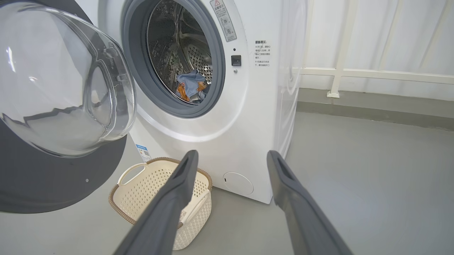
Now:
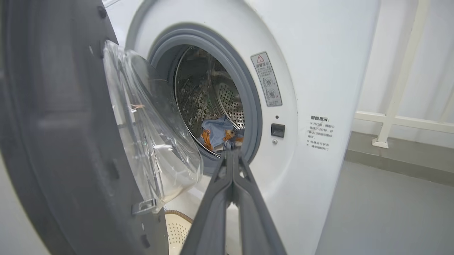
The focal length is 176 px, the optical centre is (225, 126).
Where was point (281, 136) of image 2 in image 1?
[239, 64]
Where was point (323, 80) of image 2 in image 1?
[259, 11]
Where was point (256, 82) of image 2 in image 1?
[216, 22]
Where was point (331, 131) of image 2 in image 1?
[269, 50]
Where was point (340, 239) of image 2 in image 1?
[300, 165]
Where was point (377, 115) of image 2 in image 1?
[329, 69]
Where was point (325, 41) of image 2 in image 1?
out of view
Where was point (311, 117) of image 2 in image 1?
[255, 42]
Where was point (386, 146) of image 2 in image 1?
[338, 96]
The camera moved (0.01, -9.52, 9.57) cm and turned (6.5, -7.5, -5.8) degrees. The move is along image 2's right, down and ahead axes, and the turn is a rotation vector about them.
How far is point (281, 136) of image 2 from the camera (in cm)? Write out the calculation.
In image 1: (239, 64)
Lens distortion: small
With the camera's turn undone = (239, 64) rotated by (-6.5, 7.5, 5.8) degrees = (267, 87)
Disparity in y = 87 - 136 = -49 px
Pixels from centre = 87 - 126 = -39 px
Depth = (focal length * move down - pixels from centre * move ahead) / disparity = (176 * (-9.52) - (-39) * 9.57) / (-49) = (-1675.52 - (-373.23)) / (-49) = -1302.29 / (-49) = 26.6 cm
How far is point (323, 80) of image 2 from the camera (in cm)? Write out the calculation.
In image 1: (259, 11)
Lens distortion: small
With the camera's turn undone = (259, 11) rotated by (-6.5, 7.5, 5.8) degrees = (291, 39)
Disparity in y = 39 - 80 = -41 px
Pixels from centre = 39 - 126 = -87 px
Depth = (focal length * move down - pixels from centre * move ahead) / disparity = (176 * (-9.52) - (-87) * 9.57) / (-41) = (-1675.52 - (-832.59)) / (-41) = -842.93 / (-41) = 20.6 cm
